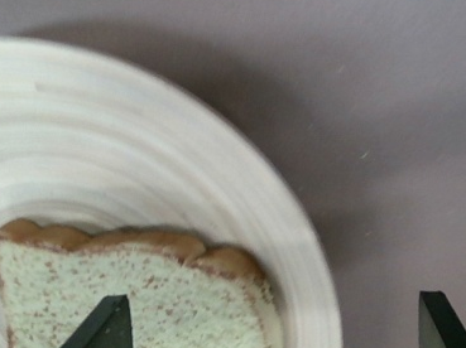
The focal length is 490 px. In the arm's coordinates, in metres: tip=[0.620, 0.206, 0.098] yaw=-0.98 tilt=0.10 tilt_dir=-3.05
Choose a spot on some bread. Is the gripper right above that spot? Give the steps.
Bread: at (207, 329)
Going straight down, the gripper lands at: (288, 225)
Gap right in the picture ~ -0.042 m
Gap up in the picture ~ -0.057 m
Picture right, in the arm's axes = (cos(yaw), sin(yaw)) = (cos(-0.98), sin(-0.98)) = (0.557, -0.830)
Picture up, in the arm's axes = (-sin(yaw), cos(yaw)) = (0.830, 0.557)
Move = gap right * picture right + gap up * picture up = -0.042 * (0.557, -0.830) + (-0.057) * (0.830, 0.557) = (-0.071, 0.003) m
Goal = tip + move = (0.620, 0.206) + (-0.071, 0.003) = (0.549, 0.209) m
Distance to move = sqrt((-0.071)**2 + 0.003**2) = 0.071 m
Lined up (within 0.02 m)? 0.071 >= 0.02, so no
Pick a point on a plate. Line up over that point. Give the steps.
Plate: at (22, 127)
Going straight down, the gripper lands at: (288, 225)
Gap right in the picture ~ -0.128 m
Gap up in the picture ~ 0.044 m
Picture right, in the arm's axes = (cos(yaw), sin(yaw)) = (cos(-0.98), sin(-0.98)) = (0.557, -0.830)
Picture up, in the arm's axes = (-sin(yaw), cos(yaw)) = (0.830, 0.557)
Move = gap right * picture right + gap up * picture up = -0.128 * (0.557, -0.830) + 0.044 * (0.830, 0.557) = (-0.035, 0.131) m
Goal = tip + move = (0.620, 0.206) + (-0.035, 0.131) = (0.585, 0.337) m
Distance to move = sqrt((-0.035)**2 + 0.131**2) = 0.136 m
Lined up to begin with (within 0.02 m)? 0.136 >= 0.02, so no
